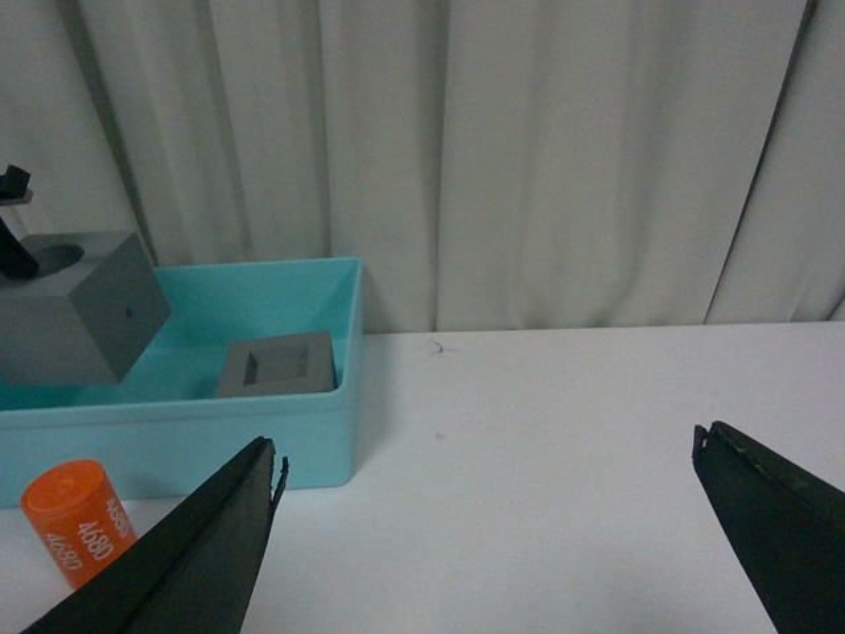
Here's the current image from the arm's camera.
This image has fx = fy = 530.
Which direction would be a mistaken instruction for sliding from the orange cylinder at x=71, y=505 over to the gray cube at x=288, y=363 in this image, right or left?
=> left
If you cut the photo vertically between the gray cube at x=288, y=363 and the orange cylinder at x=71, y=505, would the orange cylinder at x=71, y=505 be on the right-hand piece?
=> no
